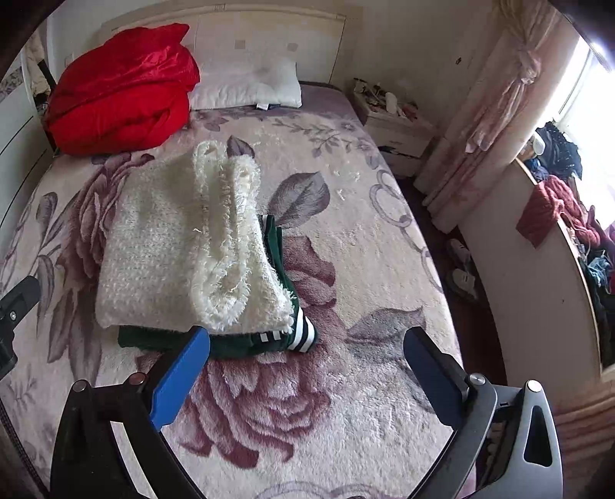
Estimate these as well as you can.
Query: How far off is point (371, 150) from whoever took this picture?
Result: about 87.7 cm
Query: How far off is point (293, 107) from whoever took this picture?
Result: about 95.9 cm
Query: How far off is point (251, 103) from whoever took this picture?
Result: about 90.9 cm
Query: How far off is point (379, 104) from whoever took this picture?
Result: about 120.4 cm
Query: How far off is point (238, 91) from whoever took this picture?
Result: about 90.5 cm
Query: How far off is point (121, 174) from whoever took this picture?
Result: about 59.3 cm
